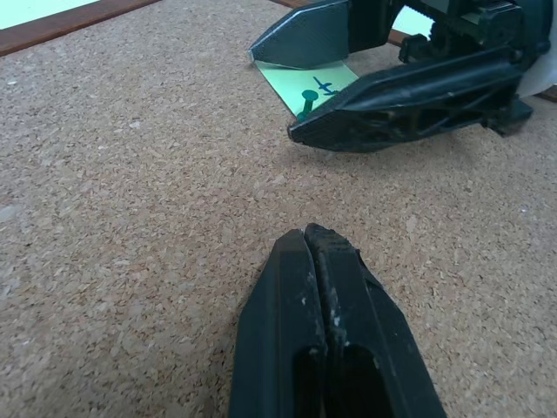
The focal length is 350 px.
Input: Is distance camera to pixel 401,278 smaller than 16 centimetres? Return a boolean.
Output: True
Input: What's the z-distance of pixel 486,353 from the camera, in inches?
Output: 3.7 inches
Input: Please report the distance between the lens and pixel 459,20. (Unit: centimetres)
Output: 12.5 centimetres
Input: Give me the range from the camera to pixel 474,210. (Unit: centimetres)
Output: 12.9 centimetres
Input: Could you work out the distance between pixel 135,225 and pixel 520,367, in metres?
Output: 0.116 metres
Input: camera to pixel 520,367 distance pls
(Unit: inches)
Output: 3.6 inches
